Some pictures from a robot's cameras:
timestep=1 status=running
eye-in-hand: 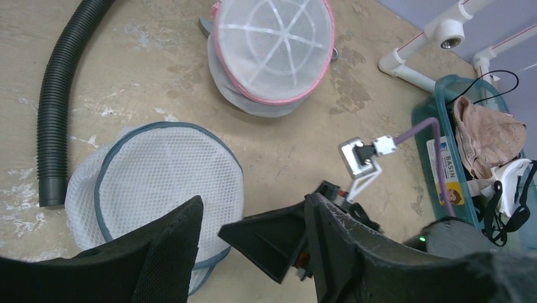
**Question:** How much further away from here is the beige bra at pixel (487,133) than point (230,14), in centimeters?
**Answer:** 25.3 centimeters

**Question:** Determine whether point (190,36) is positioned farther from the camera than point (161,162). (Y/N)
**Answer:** Y

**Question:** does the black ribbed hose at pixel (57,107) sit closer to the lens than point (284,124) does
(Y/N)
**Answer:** Y

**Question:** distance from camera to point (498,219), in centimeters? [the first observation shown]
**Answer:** 47.6 centimeters

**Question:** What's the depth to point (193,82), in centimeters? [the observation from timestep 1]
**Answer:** 37.7 centimeters

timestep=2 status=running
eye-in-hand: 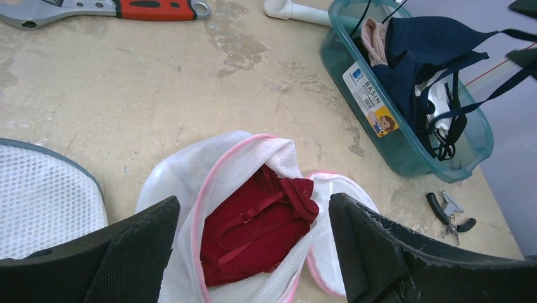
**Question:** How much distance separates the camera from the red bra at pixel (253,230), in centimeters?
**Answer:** 27.2 centimeters

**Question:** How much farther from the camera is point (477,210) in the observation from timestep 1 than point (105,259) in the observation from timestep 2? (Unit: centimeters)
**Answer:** 43.2 centimeters

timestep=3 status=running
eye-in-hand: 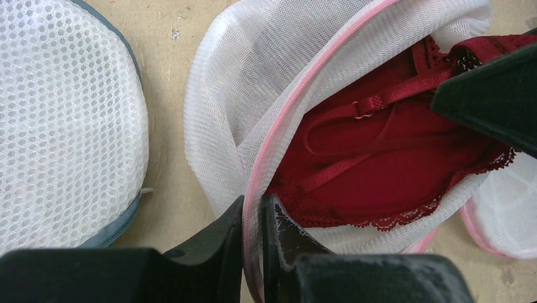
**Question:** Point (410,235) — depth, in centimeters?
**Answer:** 14.4 centimeters

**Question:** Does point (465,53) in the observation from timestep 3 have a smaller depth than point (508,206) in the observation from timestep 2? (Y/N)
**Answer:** Y

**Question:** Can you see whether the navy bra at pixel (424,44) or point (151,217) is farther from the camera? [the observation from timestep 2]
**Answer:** the navy bra at pixel (424,44)

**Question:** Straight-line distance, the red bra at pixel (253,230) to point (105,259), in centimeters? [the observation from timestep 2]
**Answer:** 19.7 centimeters

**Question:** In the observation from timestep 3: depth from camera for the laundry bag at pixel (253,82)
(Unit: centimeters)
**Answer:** 15.3 centimeters

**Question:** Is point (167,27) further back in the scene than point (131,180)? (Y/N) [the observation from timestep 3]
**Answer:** Y

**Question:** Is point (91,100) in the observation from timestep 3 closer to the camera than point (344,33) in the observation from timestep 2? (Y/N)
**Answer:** Y

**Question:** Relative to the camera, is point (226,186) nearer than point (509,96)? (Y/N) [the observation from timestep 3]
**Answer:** N

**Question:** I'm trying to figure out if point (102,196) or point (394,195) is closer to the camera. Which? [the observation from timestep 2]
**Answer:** point (102,196)

